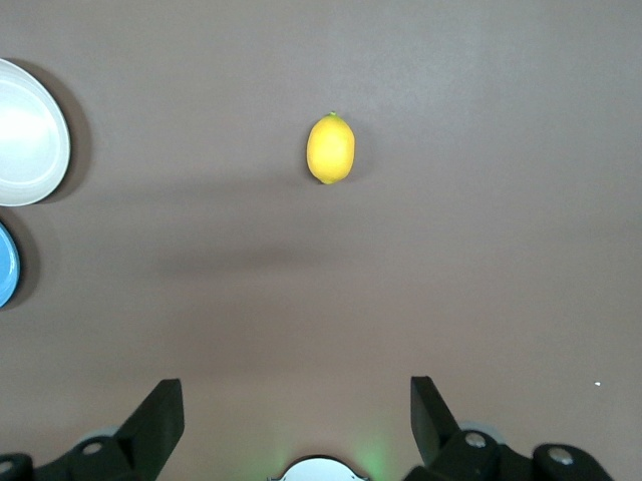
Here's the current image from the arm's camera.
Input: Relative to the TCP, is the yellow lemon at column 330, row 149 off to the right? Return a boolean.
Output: True
